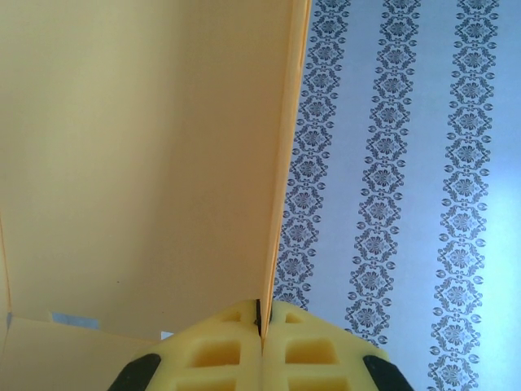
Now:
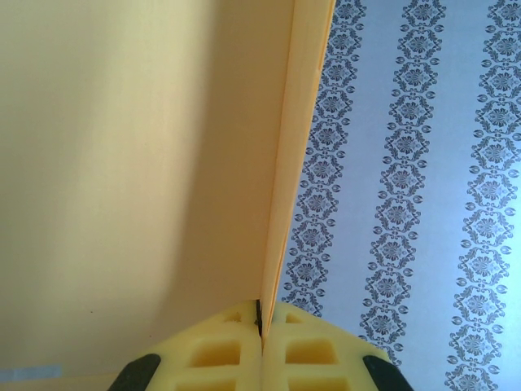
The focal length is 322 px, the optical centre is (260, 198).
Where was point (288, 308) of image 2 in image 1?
on the gripper
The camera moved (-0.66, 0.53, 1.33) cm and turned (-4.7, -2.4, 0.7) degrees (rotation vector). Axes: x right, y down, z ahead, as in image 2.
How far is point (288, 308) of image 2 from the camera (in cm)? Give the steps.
Same point in image 1: it moves with the camera, so can't triangulate
Estimated depth ≈ 8.5 cm
